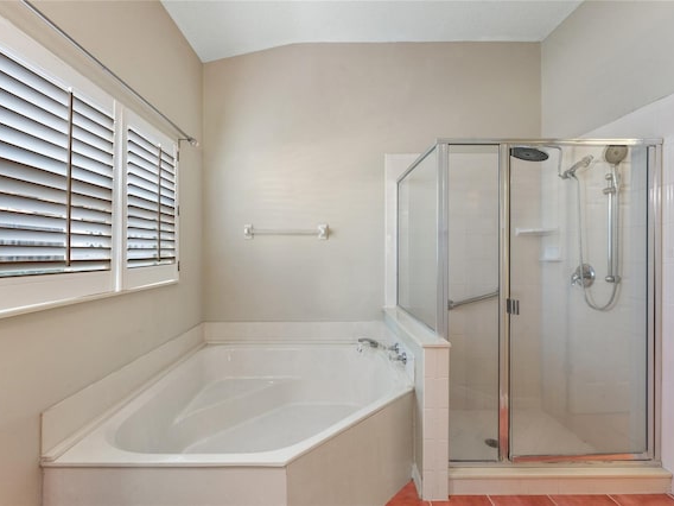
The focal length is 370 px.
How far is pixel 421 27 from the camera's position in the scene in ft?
8.66

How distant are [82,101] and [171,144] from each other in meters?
0.85

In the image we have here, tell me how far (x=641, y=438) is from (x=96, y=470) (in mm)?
2483

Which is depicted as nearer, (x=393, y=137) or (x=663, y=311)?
(x=663, y=311)

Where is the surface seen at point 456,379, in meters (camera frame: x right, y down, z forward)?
(0.70, 0.74, 2.22)

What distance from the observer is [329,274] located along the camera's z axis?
9.33 ft

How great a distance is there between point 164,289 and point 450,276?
1676 millimetres

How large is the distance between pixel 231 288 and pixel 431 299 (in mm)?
1529

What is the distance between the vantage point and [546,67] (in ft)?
9.13

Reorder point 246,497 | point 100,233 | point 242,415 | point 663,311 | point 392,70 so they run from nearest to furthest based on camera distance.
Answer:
point 246,497 → point 100,233 → point 663,311 → point 242,415 → point 392,70

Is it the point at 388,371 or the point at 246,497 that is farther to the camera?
the point at 388,371

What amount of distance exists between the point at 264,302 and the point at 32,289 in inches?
67.1

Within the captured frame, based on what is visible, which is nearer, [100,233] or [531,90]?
[100,233]

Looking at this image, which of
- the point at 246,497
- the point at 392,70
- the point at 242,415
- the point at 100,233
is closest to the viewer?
the point at 246,497

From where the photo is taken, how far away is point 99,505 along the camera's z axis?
1321 mm

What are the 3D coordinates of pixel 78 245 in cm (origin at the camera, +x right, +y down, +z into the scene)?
(-100, -3, 143)

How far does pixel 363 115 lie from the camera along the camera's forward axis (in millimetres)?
2832

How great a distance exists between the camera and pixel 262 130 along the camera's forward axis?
9.25 feet

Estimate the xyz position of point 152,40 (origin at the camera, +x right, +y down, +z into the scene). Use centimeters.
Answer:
(-102, -117, 205)

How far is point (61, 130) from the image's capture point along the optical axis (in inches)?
52.0

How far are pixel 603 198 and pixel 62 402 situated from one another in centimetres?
270

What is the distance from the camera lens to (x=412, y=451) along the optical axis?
195 centimetres

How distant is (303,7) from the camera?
2.37m
